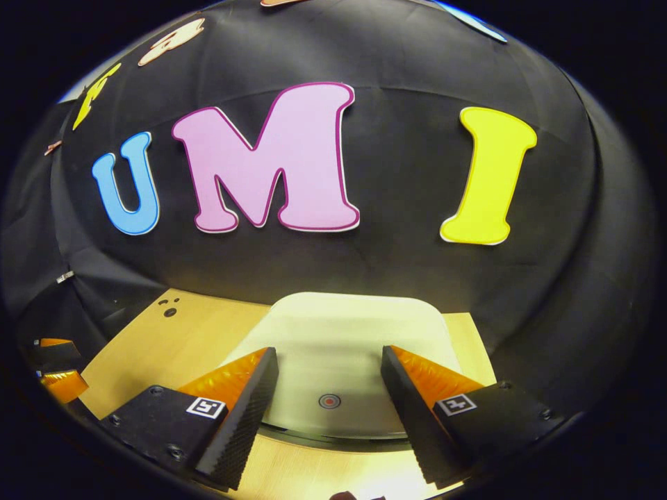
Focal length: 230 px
Question: How far from the surface at [192, 269] is the surface at [215, 382]?
A) 27.7 centimeters B) 12.9 centimeters C) 128.2 centimeters D) 59.6 centimeters
Answer: D)

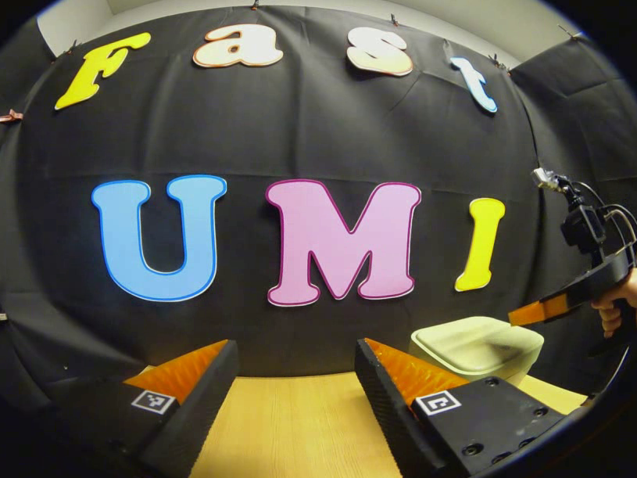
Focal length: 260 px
Question: How far from the surface at [305, 336] is the surface at [343, 358]?
A) 61.3 centimeters B) 14.8 centimeters C) 30.1 centimeters
Answer: B)

